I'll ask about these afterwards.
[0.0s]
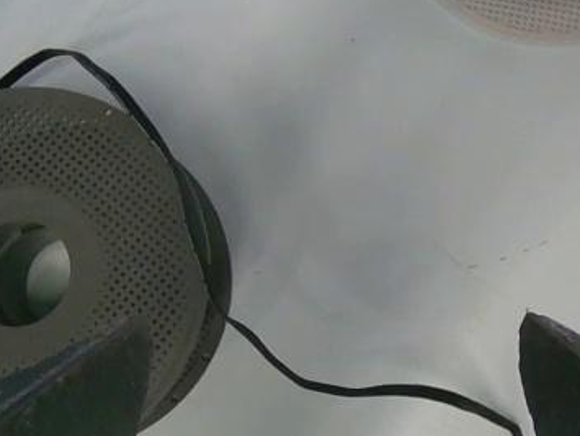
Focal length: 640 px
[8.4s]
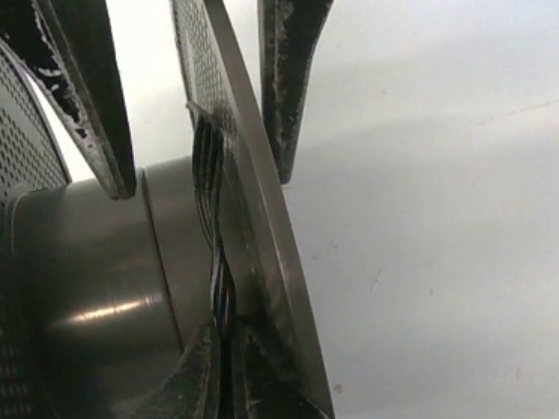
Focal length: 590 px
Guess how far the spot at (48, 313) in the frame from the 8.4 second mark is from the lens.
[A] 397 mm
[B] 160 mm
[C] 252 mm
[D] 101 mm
[B] 160 mm
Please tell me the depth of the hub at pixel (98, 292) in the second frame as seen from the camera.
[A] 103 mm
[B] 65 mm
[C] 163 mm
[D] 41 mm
[C] 163 mm
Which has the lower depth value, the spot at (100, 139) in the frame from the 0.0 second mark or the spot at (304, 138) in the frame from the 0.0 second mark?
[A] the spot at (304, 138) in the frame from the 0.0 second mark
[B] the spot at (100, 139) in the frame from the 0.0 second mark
[B] the spot at (100, 139) in the frame from the 0.0 second mark
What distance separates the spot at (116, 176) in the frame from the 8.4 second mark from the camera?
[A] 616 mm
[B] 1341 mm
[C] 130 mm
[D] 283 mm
[C] 130 mm
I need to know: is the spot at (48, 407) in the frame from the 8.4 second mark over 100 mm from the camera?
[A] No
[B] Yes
[B] Yes
